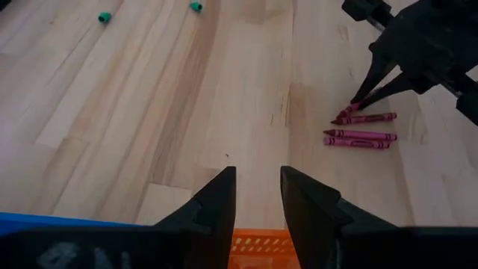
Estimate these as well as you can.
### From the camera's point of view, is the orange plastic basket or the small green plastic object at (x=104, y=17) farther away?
That would be the small green plastic object.

